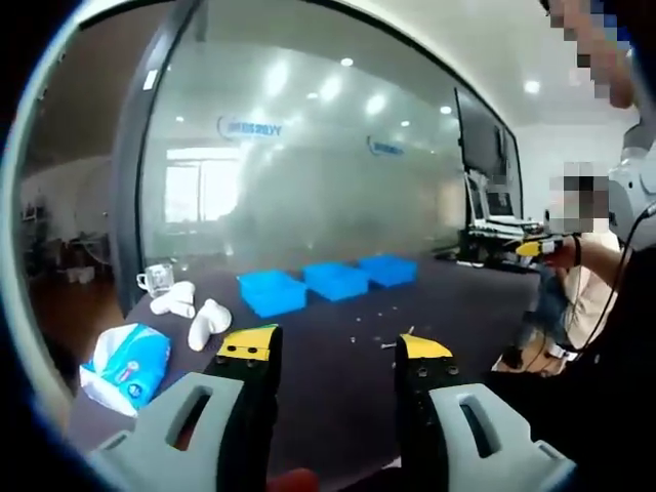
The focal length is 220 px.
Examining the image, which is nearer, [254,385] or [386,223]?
[254,385]

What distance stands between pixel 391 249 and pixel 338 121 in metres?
0.654

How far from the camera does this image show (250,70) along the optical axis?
0.627 m

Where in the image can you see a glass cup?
[156, 278]

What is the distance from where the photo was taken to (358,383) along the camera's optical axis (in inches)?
8.94

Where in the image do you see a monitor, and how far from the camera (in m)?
(480, 138), 0.808 m

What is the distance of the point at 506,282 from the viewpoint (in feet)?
1.719

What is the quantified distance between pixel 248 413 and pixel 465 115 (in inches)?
43.26

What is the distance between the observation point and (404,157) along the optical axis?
3.457 ft

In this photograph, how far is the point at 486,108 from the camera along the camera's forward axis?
1801 millimetres

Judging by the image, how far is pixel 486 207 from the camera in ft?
3.864

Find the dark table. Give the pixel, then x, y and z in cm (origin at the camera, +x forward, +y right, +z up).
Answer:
(451, 308), at (41.8, 26.3, -15.4)

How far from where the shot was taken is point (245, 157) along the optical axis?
2.239 ft

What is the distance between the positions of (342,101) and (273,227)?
25.07 inches

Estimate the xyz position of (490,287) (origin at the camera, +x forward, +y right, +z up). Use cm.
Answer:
(50.6, 45.8, -14.1)

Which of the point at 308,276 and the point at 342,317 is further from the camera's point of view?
the point at 308,276

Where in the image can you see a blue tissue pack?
(126,365)

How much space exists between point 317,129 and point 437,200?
84.5cm

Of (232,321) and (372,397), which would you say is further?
(232,321)

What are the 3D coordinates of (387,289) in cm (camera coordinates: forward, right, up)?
(57.5, 14.8, -13.8)

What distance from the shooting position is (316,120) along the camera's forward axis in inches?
31.27
